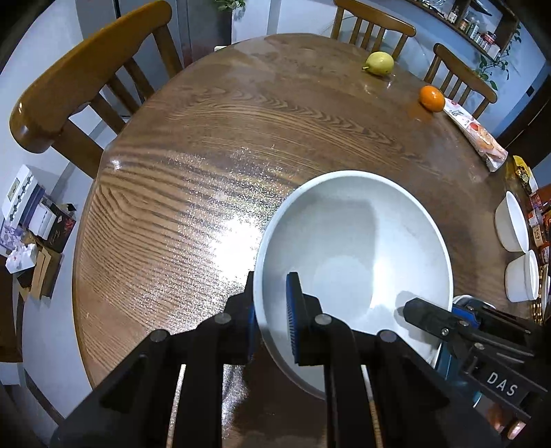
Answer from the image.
Out of the surface at <429, 106> and the round wooden table near <207, 165>, which is closer in?
Answer: round wooden table near <207, 165>
The pear near <379, 64> is how far from the camera, in centimeters?
Answer: 28.2
Distance of the large white bowl near <358, 255> from the lens, in centimeters?
Answer: 15.6
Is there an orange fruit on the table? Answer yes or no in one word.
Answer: Yes
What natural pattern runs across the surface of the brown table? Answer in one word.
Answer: Woodgrain
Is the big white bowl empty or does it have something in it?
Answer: It is empty
